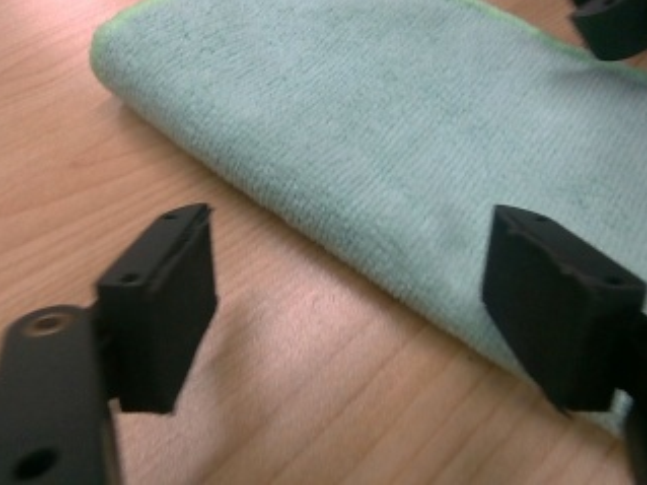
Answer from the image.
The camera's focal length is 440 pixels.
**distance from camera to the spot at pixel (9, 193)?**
14.0 centimetres

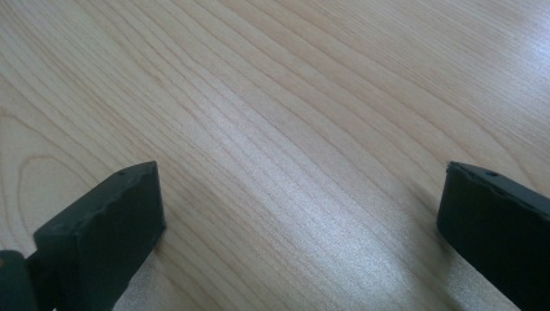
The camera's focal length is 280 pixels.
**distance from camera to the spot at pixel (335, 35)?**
13.7 centimetres

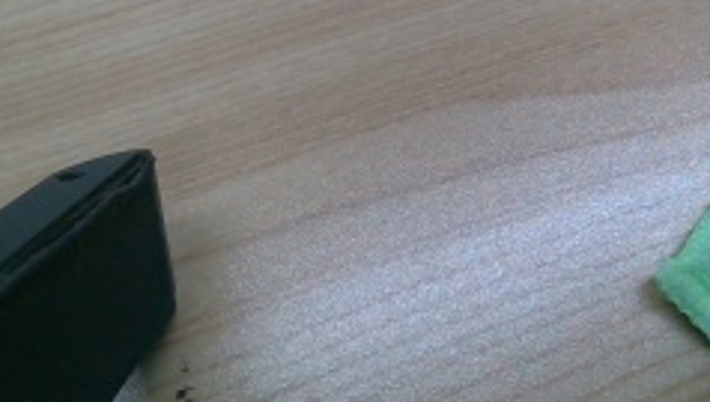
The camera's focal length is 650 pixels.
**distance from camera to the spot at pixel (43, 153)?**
11.2 centimetres

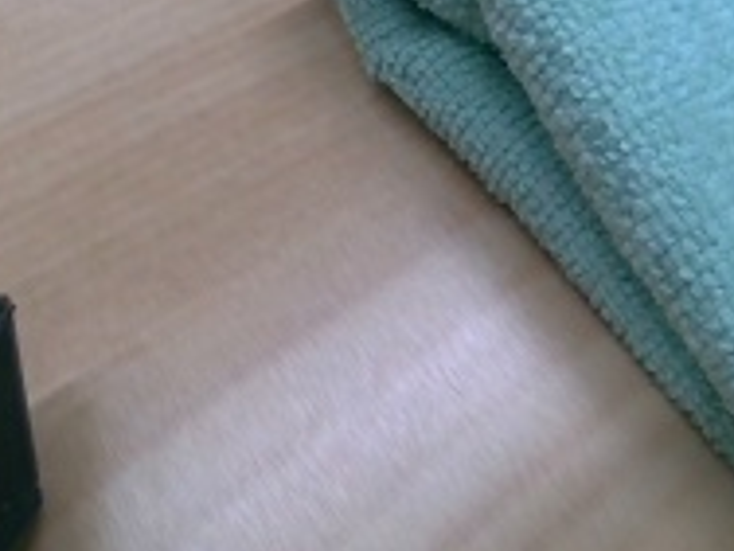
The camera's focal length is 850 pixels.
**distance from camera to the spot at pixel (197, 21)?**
12.9 centimetres

